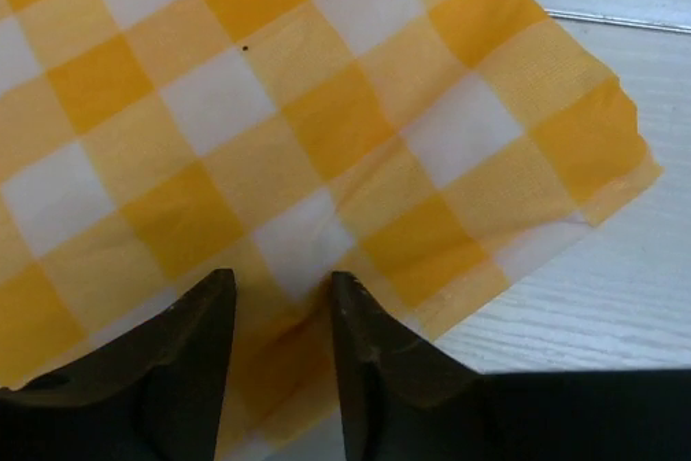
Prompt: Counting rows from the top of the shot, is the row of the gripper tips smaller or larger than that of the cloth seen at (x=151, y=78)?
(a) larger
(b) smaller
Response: (a) larger

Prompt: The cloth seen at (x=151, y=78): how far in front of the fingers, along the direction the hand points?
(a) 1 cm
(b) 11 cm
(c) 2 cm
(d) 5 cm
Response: (d) 5 cm

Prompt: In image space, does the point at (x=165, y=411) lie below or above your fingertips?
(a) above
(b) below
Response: (b) below

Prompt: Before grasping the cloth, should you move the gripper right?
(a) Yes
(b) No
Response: (b) No

